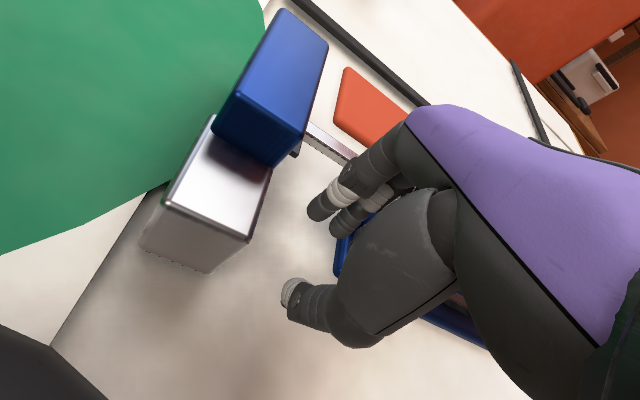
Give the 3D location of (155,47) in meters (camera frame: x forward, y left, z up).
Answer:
(0.210, 0.106, 0.098)

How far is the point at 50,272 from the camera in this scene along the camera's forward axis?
0.13 metres

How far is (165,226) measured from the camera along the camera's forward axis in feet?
0.45

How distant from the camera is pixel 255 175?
0.16 meters

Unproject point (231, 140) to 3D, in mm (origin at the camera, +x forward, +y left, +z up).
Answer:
(153, 42, 28)

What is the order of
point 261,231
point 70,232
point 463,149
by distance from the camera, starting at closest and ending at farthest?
point 463,149 < point 70,232 < point 261,231

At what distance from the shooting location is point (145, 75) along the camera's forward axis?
0.20 meters

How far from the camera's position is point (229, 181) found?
5.73 inches

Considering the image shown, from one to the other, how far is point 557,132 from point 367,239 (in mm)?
1121

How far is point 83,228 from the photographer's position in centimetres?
14.3

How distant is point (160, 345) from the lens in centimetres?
14.8

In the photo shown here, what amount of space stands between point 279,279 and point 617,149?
3.13 m

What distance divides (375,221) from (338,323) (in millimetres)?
36

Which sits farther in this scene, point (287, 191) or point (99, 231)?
point (287, 191)

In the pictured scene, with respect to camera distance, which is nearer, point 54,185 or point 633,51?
point 54,185

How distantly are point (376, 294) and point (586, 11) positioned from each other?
1.72 metres

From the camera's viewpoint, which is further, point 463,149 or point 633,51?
point 633,51

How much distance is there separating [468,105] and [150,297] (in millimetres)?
587

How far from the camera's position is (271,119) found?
0.14m

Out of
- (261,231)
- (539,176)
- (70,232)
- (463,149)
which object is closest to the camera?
(539,176)

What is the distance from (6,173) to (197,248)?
0.271 feet

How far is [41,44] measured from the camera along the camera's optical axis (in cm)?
16.7

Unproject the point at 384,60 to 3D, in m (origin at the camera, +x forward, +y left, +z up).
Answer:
(0.444, -0.088, 0.190)
